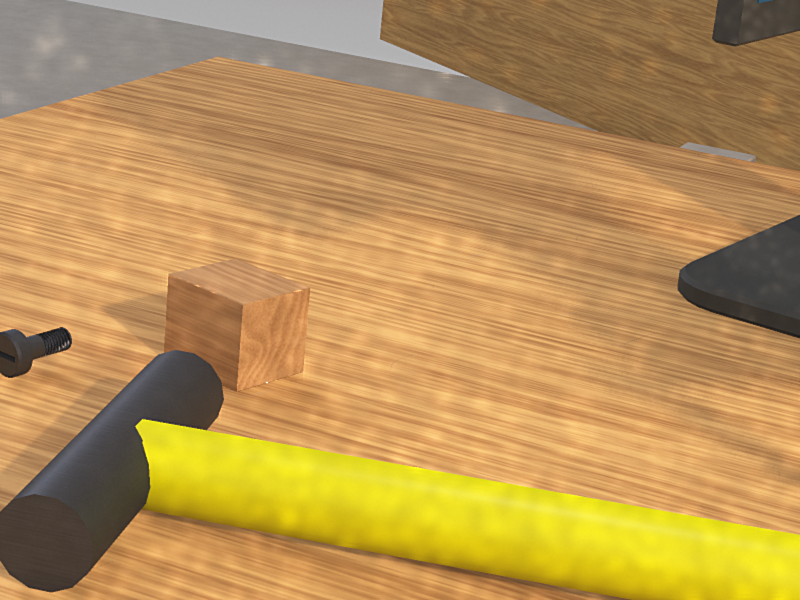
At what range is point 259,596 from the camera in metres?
0.48

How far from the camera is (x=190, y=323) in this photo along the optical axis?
0.61 metres

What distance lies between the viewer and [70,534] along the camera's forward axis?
463 mm

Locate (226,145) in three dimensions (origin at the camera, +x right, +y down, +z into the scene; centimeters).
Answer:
(-8.4, -7.5, 90.2)

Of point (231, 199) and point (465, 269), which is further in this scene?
point (231, 199)

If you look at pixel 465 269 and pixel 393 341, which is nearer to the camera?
pixel 393 341

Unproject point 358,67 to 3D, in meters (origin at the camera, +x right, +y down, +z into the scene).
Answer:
(-0.122, -0.682, 5.457)

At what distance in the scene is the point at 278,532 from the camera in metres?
0.50

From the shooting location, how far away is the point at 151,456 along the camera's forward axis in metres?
0.50

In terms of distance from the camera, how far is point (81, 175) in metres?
0.83

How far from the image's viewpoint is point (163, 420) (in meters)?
0.52

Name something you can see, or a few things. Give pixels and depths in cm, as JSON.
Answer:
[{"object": "block", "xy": [238, 321], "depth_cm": 59.9}]

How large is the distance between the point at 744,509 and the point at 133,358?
0.21 metres

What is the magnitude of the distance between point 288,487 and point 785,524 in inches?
6.09

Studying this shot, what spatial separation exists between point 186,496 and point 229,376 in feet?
0.36

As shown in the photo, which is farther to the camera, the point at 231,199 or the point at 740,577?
the point at 231,199

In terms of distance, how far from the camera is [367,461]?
1.648 feet

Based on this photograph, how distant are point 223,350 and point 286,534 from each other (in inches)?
4.60
